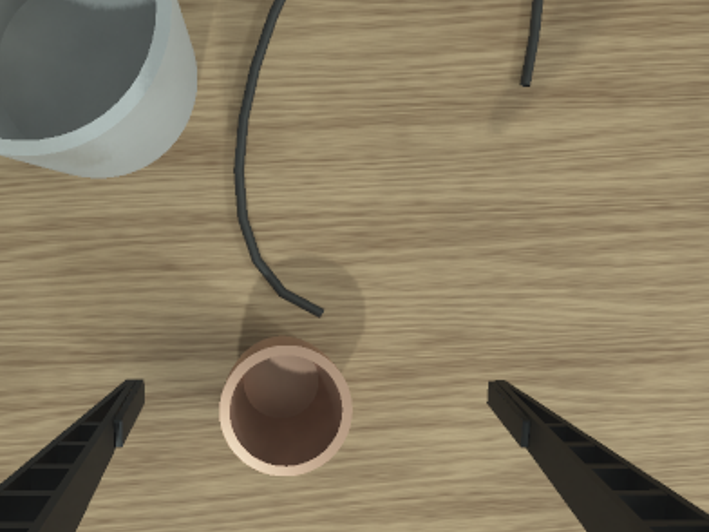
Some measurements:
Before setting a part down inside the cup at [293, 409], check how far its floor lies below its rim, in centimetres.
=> 5.0 centimetres
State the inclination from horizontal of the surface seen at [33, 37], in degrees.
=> 0 degrees
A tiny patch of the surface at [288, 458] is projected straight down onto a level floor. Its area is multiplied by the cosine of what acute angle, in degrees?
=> 86 degrees
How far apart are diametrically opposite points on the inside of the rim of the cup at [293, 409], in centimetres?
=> 4.1 centimetres
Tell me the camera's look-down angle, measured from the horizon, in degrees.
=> 81 degrees
